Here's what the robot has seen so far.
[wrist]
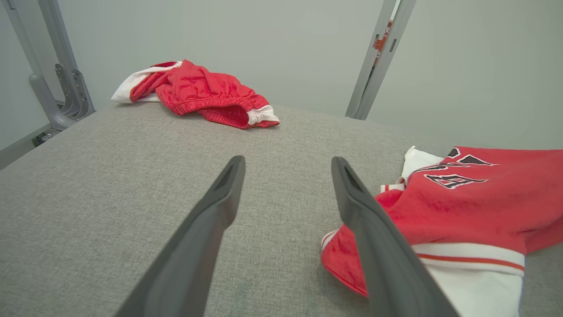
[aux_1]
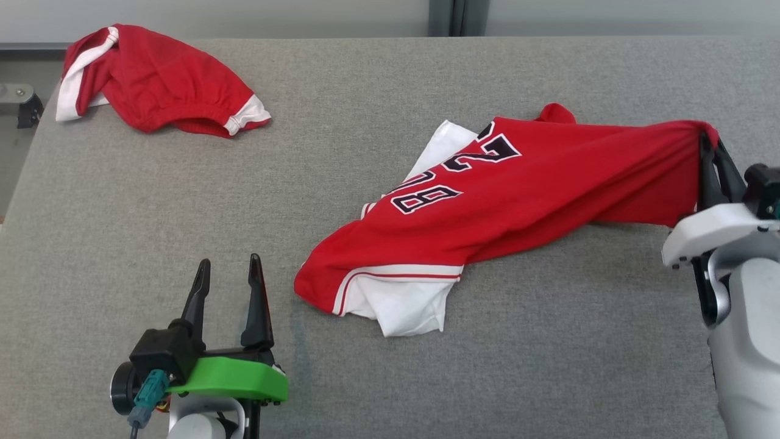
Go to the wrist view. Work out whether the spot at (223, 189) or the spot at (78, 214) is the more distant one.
The spot at (78, 214).

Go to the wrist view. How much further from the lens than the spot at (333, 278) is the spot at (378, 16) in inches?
16 inches.

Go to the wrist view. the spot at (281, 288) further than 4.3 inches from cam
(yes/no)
Yes.

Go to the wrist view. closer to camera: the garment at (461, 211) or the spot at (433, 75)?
The garment at (461, 211).

